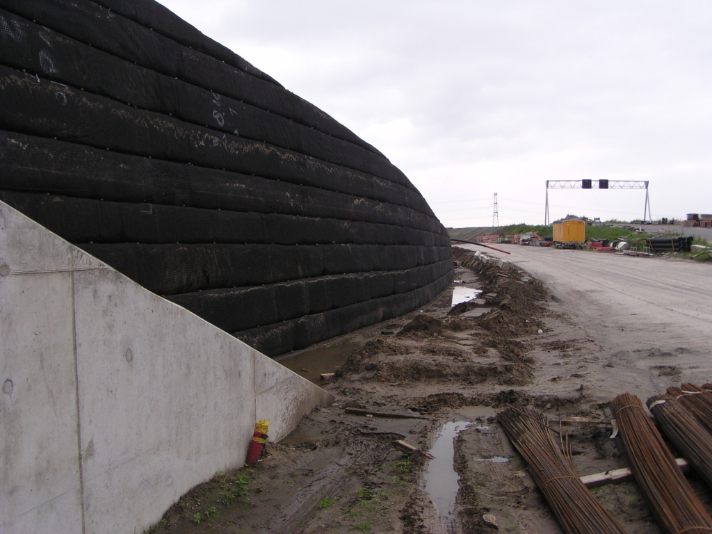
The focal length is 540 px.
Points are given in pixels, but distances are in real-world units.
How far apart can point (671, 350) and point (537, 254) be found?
33.7 metres

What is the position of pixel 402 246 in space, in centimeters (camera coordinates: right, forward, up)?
(115, 1330, 51)

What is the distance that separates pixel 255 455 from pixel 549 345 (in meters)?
6.52

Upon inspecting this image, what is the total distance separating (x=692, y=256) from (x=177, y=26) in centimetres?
2876

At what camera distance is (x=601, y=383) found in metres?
6.45

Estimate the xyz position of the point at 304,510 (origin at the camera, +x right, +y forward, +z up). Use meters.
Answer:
(-0.36, 3.77, -1.72)

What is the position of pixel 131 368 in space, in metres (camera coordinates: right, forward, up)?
(-1.34, 3.20, -0.61)

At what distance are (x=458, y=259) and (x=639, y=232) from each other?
21209mm

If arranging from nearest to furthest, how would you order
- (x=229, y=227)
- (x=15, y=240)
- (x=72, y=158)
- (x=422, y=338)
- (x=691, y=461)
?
(x=15, y=240), (x=691, y=461), (x=72, y=158), (x=229, y=227), (x=422, y=338)

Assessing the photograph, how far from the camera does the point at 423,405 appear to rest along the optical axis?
604 cm

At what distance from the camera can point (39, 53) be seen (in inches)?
189

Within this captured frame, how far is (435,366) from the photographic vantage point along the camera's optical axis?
23.5 ft

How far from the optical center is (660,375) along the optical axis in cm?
671

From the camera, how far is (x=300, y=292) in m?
8.30

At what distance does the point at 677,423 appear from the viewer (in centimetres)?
422

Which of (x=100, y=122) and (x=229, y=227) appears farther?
(x=229, y=227)

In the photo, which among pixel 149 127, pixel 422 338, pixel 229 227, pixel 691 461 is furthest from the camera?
pixel 422 338

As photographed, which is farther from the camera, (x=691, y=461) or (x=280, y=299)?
(x=280, y=299)

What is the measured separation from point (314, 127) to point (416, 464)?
6.61 metres

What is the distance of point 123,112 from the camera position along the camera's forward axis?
561 cm

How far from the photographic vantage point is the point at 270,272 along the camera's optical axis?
25.2ft

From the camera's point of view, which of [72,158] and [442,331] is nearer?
[72,158]

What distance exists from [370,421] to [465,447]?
105 centimetres
